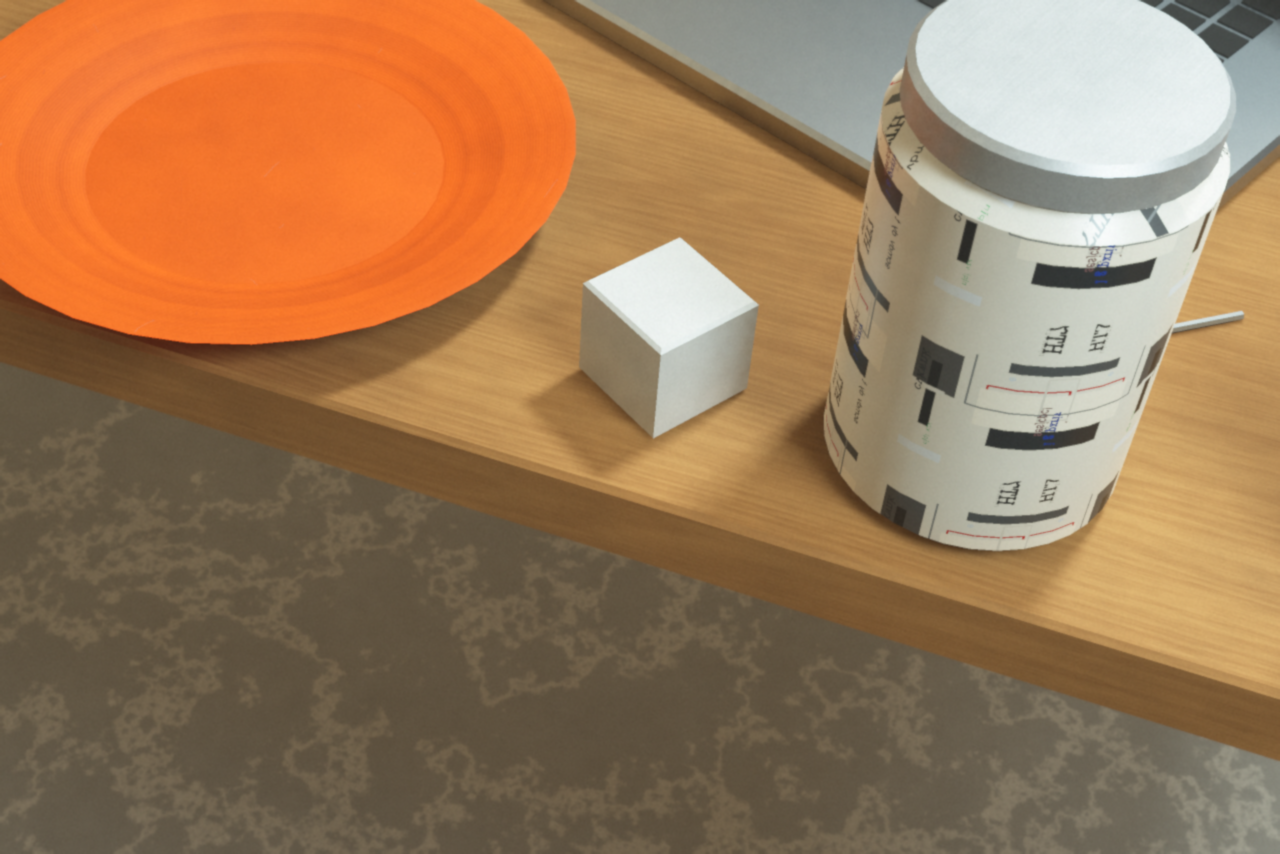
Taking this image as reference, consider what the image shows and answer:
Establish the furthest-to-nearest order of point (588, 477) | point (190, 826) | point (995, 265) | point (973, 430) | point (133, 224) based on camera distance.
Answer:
point (190, 826) > point (133, 224) > point (588, 477) > point (973, 430) > point (995, 265)

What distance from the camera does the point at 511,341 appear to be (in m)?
0.580

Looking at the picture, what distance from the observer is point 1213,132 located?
441 mm

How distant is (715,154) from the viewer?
653 millimetres

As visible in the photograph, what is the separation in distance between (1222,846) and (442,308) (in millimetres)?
1131

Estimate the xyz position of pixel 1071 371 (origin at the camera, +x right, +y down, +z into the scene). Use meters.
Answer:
(0.112, -0.014, 0.472)

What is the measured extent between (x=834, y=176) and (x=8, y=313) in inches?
11.16

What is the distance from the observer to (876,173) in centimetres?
47.7

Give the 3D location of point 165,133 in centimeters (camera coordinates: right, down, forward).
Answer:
(-16.6, -10.2, 63.7)

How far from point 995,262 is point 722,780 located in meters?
1.121

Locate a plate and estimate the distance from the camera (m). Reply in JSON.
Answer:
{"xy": [270, 161], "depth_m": 0.629}

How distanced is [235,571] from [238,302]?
1.111 meters

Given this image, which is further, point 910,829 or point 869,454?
point 910,829

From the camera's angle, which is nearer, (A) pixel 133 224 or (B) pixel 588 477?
(B) pixel 588 477

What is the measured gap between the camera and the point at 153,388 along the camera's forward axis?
1.907ft

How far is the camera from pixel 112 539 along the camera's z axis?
1659mm

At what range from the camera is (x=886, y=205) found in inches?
18.56

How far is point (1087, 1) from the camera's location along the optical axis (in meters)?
0.478
